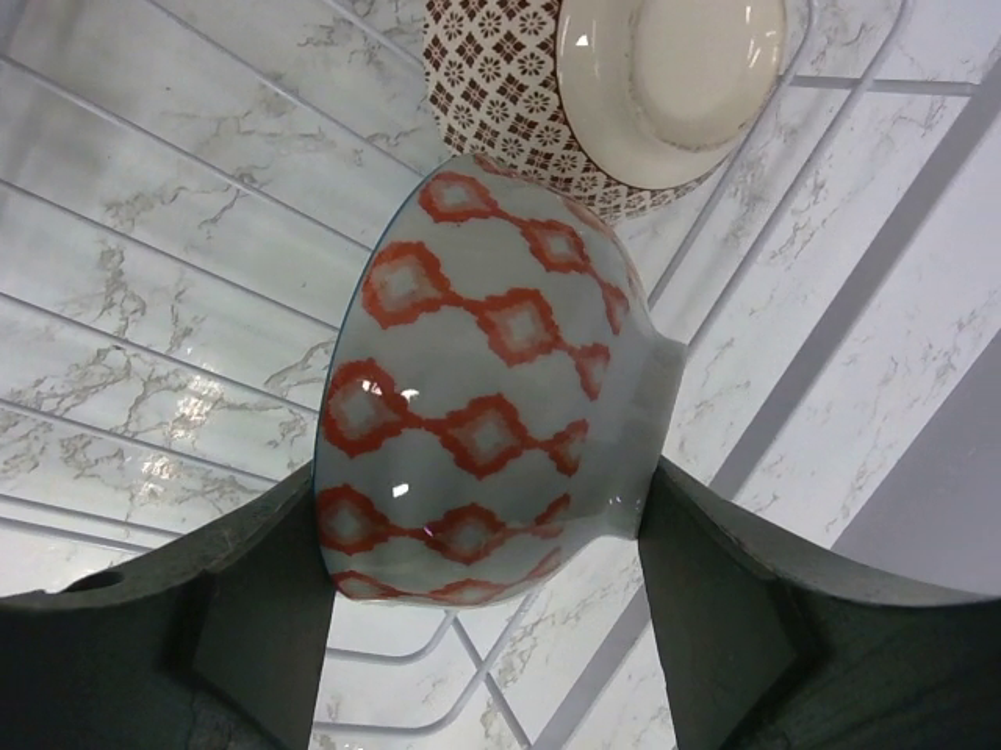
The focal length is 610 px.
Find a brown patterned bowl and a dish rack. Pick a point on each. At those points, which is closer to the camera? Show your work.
Brown patterned bowl: at (617, 102), depth ≈ 15.7 cm
Dish rack: at (853, 97), depth ≈ 18.7 cm
Compare the depths: 15.7 < 18.7
Closer to the camera: brown patterned bowl
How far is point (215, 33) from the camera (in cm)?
18.4
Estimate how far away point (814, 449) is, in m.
0.374
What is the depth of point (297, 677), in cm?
10.3
